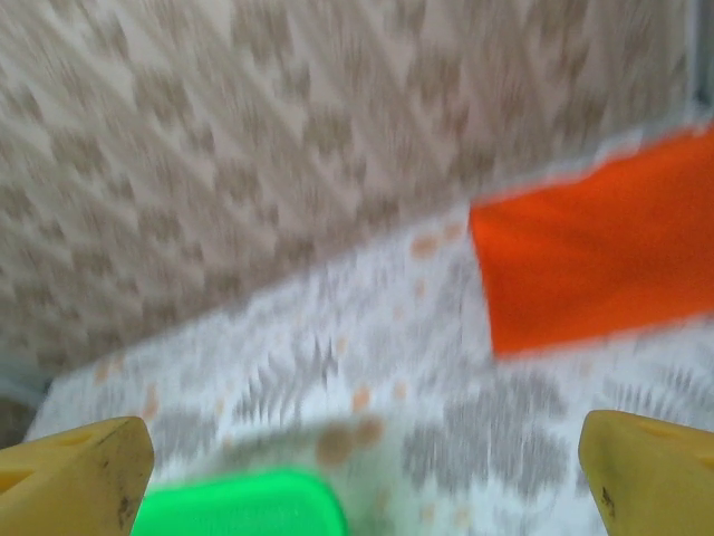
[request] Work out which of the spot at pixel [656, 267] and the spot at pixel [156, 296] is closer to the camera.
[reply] The spot at pixel [656, 267].
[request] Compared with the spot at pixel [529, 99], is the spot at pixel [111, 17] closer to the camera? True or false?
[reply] True.
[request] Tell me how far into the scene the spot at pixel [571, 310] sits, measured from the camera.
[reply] 0.386 metres.
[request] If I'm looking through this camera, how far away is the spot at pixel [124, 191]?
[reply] 0.581 metres.
